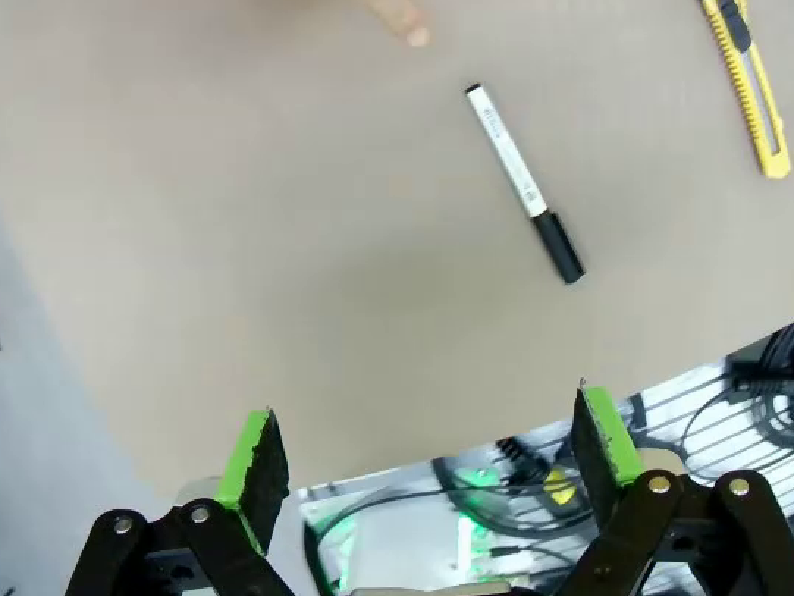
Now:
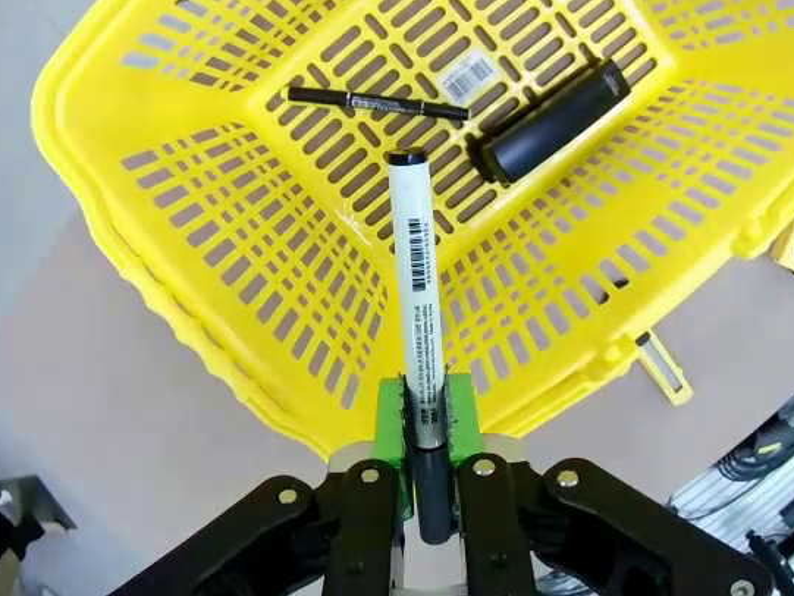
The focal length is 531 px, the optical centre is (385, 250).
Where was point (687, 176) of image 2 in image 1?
out of view
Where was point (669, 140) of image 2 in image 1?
out of view
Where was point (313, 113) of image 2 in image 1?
out of view
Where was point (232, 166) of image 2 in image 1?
out of view
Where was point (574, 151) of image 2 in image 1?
out of view
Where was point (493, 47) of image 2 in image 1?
out of view
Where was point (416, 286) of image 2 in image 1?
moved
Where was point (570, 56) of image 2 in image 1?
out of view
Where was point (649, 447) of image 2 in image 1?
[724, 240]
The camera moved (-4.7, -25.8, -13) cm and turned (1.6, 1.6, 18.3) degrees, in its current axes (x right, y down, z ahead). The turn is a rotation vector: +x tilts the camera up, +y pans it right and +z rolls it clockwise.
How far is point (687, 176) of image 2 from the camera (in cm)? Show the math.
Same point in image 1: out of view, so can't triangulate
Depth ~ 25.0 cm
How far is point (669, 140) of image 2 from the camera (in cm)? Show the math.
Same point in image 1: out of view, so can't triangulate
Depth ~ 28.9 cm
